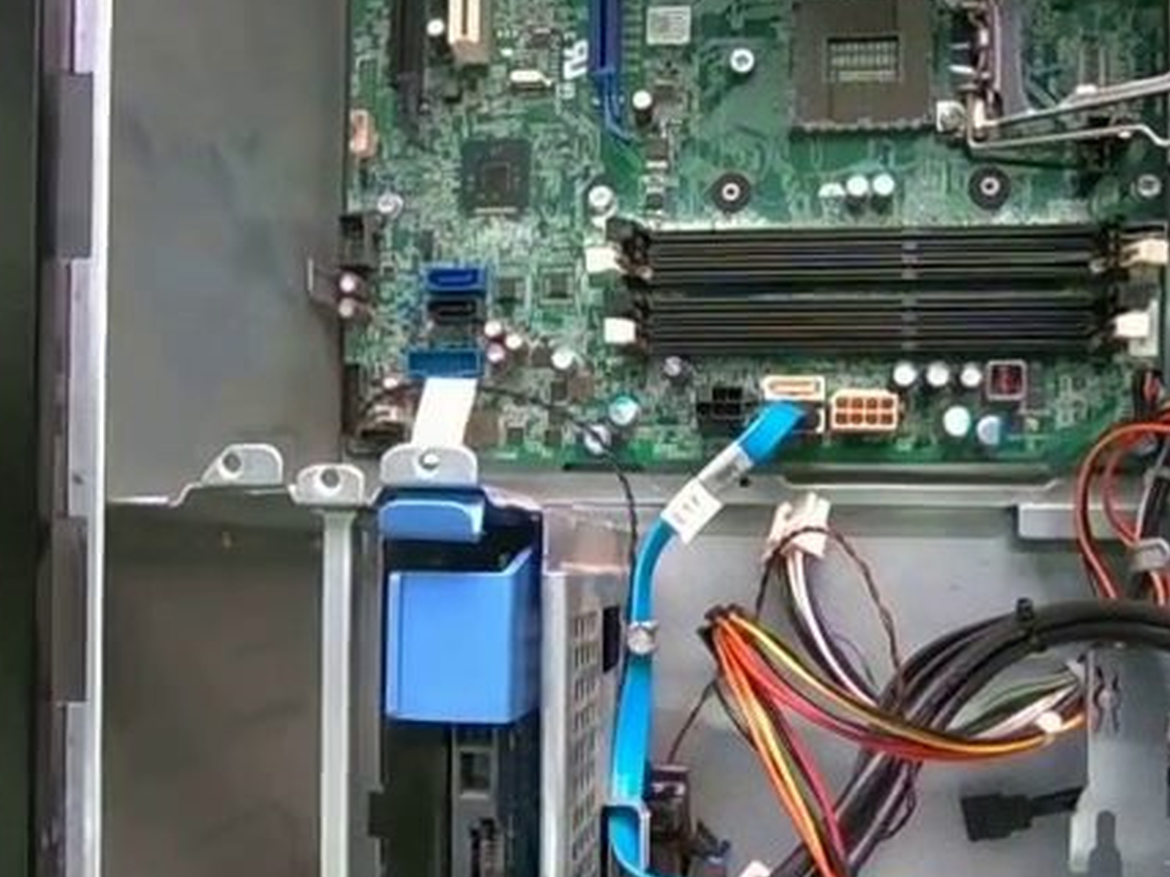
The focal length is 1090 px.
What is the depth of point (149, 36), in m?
0.247
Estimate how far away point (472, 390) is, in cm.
27.9
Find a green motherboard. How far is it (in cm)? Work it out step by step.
Position in the image: (664, 198)
Endpoints: (349, 183), (1168, 183)
Apparent size = 1168 - 349 = 819 px
Real size ≈ 24.5 cm
Depth = focal length × real size / apparent size = 1090 × 24.5 / 819 = 32.6 cm
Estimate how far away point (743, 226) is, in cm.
32.5
